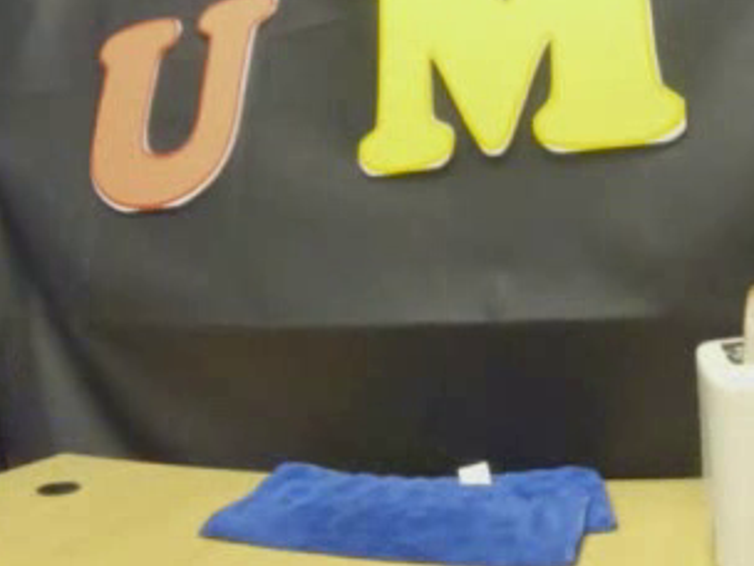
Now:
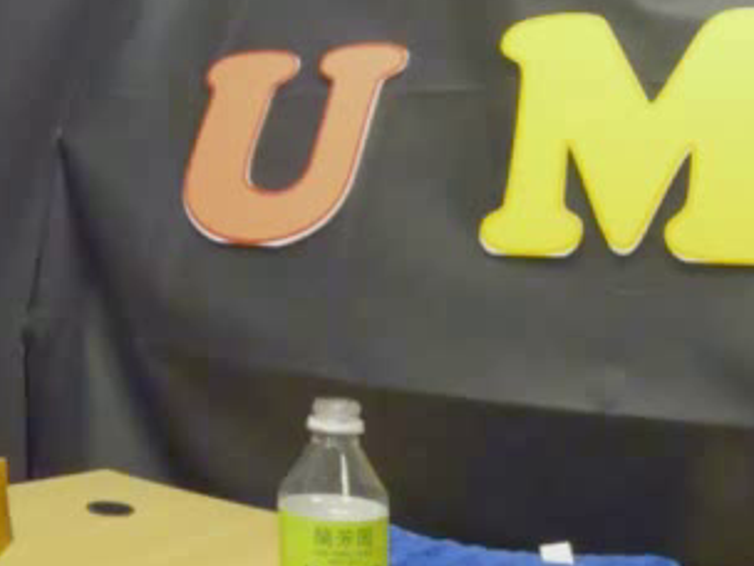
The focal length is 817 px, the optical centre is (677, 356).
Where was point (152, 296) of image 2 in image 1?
[78, 277]
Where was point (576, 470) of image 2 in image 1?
[483, 385]
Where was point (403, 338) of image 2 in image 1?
[301, 275]
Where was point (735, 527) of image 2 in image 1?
[653, 427]
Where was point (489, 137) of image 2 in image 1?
[357, 62]
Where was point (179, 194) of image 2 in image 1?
[88, 174]
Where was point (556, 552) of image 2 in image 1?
[473, 473]
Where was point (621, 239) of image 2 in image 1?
[491, 140]
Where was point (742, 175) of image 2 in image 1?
[604, 55]
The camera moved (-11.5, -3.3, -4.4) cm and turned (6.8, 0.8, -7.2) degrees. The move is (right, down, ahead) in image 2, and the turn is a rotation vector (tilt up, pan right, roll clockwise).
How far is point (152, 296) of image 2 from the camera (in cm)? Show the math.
Same point in image 1: (78, 277)
Lens distortion: too large to triangulate
Depth by eye ~ 99.3 cm
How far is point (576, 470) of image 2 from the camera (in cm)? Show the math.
Same point in image 1: (483, 385)
Lens distortion: too large to triangulate
Depth by eye ~ 87.3 cm
